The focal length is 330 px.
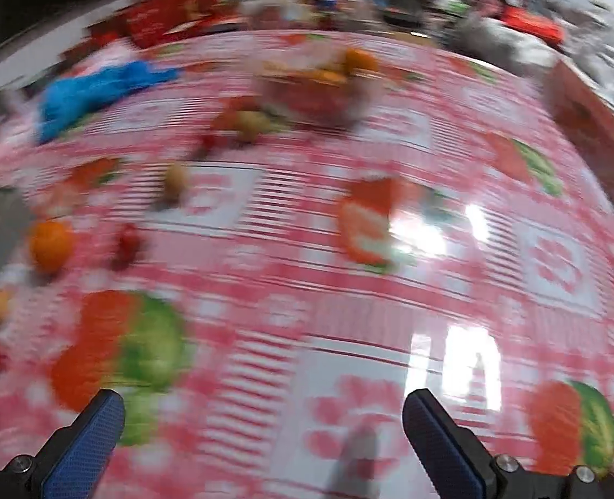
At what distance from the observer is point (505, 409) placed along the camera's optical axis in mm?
127

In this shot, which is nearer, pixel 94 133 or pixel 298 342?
pixel 298 342

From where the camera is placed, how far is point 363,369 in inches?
5.57

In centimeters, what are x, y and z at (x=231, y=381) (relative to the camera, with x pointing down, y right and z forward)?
(5.9, -3.3, 13.8)

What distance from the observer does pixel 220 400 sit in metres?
0.132

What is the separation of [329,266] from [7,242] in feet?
0.810

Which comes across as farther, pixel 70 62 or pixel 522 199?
pixel 70 62

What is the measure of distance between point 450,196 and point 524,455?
16.7cm

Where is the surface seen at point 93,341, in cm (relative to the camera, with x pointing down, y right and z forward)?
(4.7, -11.6, 14.8)

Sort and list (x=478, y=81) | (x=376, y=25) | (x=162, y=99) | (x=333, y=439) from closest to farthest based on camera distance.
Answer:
(x=333, y=439) < (x=162, y=99) < (x=478, y=81) < (x=376, y=25)

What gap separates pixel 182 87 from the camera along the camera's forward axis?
353mm

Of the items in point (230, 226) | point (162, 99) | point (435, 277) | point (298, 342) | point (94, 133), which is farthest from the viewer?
point (162, 99)

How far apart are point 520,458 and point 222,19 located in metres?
2.778

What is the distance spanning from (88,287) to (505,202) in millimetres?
293

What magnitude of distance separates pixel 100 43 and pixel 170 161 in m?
1.721

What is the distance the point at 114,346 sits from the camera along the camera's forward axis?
147 millimetres

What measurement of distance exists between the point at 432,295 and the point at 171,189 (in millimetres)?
171

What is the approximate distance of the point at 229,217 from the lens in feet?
0.666

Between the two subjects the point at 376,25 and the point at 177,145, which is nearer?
the point at 177,145

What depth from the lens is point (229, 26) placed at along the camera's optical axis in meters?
0.677

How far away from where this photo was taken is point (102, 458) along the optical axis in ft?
0.240

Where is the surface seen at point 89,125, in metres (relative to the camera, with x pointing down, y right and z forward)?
(-0.162, -0.252, 0.319)

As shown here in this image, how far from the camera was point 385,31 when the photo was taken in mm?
555
